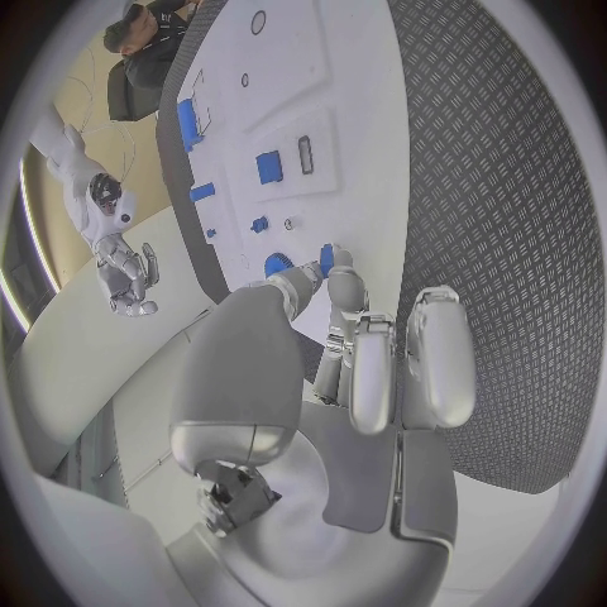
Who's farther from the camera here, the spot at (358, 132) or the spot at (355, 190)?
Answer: The spot at (355, 190).
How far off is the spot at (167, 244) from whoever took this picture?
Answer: 1.079 m.
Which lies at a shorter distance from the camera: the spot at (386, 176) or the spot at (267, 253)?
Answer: The spot at (386, 176).
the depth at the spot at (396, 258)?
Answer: 0.120 m.
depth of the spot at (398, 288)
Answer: 0.131 m.
